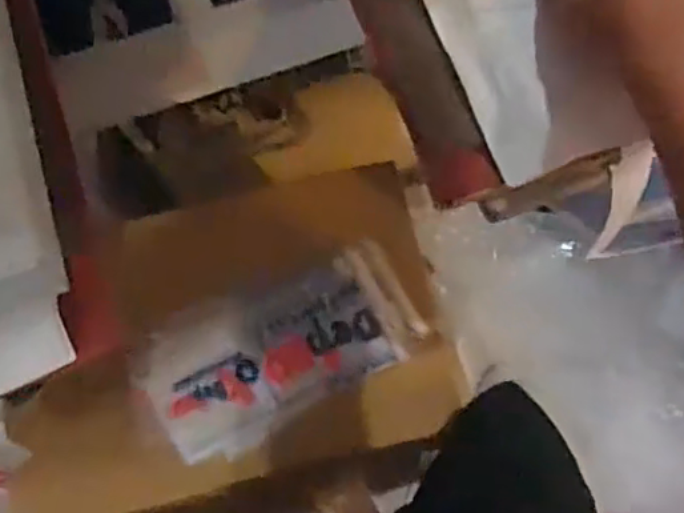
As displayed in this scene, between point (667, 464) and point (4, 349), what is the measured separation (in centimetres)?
101.0

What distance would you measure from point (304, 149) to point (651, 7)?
75.5 centimetres

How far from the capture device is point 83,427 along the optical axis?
788mm

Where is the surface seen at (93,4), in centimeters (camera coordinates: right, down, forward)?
(-35.4, -35.9, 110.6)

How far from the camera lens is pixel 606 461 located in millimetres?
1207

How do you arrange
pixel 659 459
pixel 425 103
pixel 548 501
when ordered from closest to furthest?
pixel 425 103, pixel 548 501, pixel 659 459

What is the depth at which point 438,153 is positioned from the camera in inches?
22.68

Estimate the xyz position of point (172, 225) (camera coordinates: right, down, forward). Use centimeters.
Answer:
(-18.1, -3.3, 82.7)

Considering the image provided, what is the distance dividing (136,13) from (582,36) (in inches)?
30.69

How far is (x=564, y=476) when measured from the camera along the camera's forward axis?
0.678 m

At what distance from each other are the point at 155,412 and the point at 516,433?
36.1 centimetres

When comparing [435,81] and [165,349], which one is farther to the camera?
[165,349]

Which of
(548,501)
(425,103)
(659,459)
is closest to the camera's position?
(425,103)

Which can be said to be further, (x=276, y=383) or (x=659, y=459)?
(x=659, y=459)

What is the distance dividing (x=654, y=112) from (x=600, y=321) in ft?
2.622

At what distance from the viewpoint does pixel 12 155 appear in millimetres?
429

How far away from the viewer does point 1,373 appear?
50.3 cm

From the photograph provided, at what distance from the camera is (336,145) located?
1224mm

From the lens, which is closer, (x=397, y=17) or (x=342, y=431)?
(x=397, y=17)

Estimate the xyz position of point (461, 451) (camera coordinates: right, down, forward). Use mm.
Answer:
(113, 185, 739)

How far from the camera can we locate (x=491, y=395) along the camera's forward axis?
756 millimetres

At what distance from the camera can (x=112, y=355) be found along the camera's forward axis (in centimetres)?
80.2

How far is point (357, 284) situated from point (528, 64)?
1.052ft
